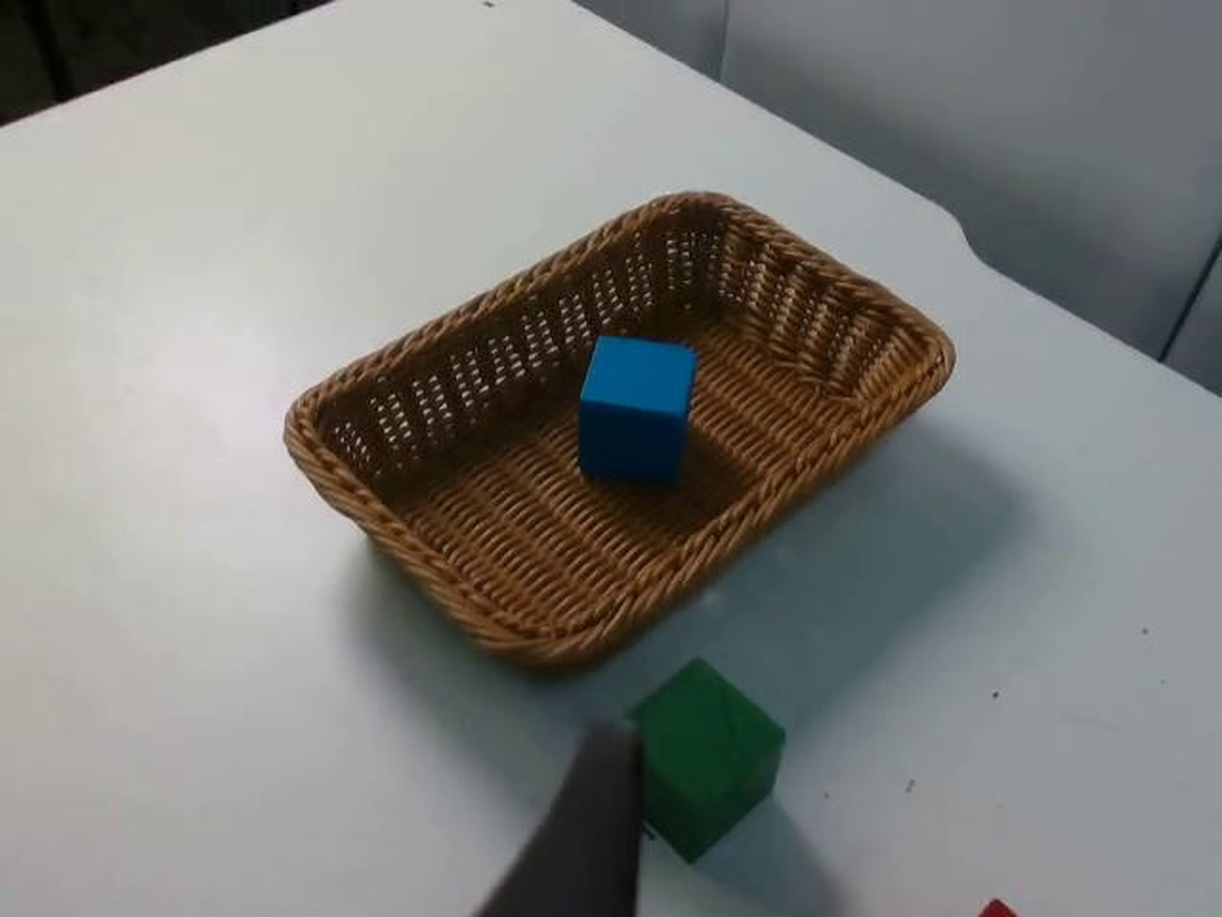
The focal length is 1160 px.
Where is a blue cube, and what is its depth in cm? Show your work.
Location: (638, 381)
Edges: (625, 479), (643, 340)
Span in pixels = √((643 - 625)² + (479 - 340)²) = 140 px
Actual span ≈ 7.0 cm
Depth = focal length · actual span / span in pixels = 1160 · 7.0 / 140 = 58.0 cm
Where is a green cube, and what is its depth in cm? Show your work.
Location: (711, 744)
Edges: (646, 803), (753, 703)
Span in pixels = √((753 - 646)² + (803 - 703)²) = 146 px
Actual span ≈ 5.8 cm
Depth = focal length · actual span / span in pixels = 1160 · 5.8 / 146 = 46.1 cm
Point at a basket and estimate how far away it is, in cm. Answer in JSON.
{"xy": [440, 440], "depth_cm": 60.0}
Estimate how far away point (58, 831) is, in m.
0.469
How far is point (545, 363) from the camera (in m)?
0.635
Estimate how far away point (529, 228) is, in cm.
75.0
